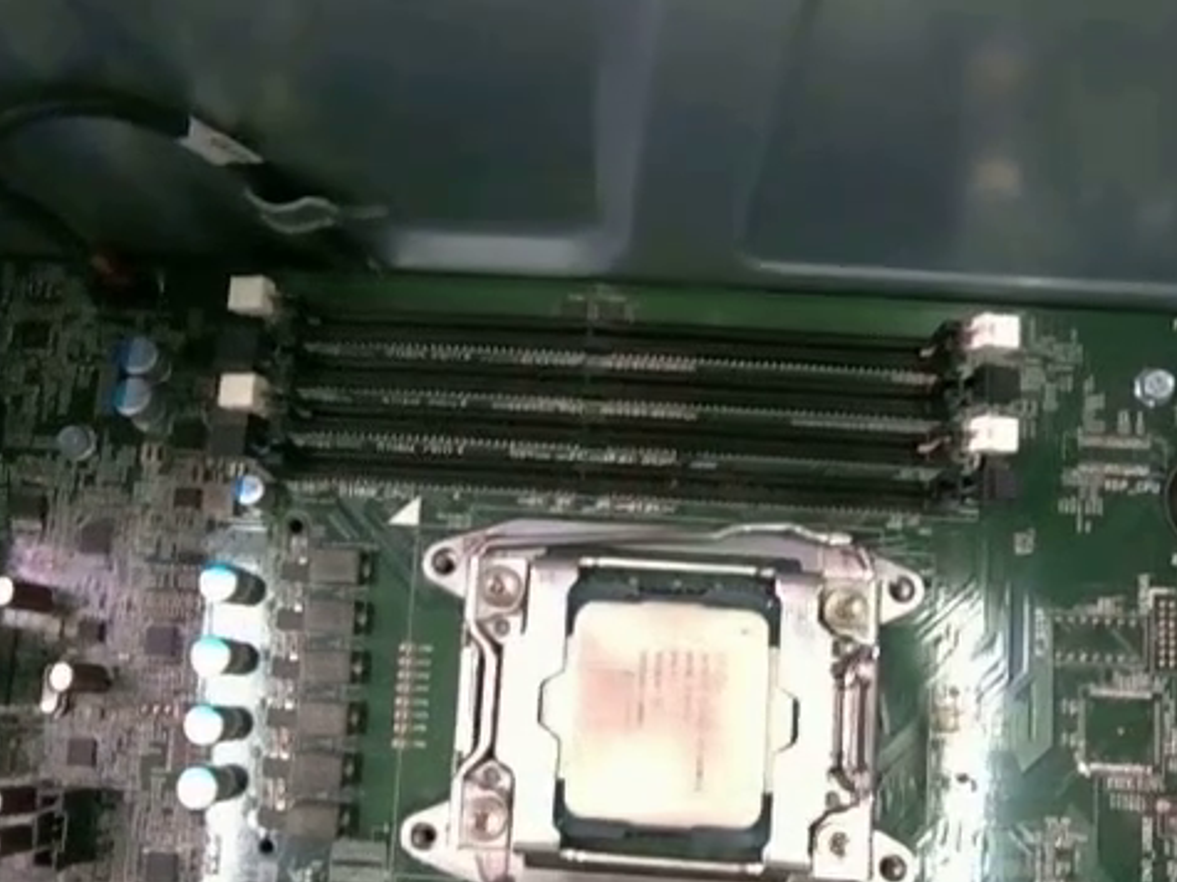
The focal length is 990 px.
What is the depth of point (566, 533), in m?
0.20
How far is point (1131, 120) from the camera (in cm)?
14.8
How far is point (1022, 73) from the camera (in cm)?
13.8
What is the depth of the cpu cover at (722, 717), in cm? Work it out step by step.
Physical size ≈ 8.2 cm
Edge pixels: (456, 709), (872, 723)
Size in pixels = √((872 − 456)² + (723 − 709)²) = 416 px
Depth = focal length × physical size ÷ size in pixels = 990 × 8.2 ÷ 416 = 19.5 cm
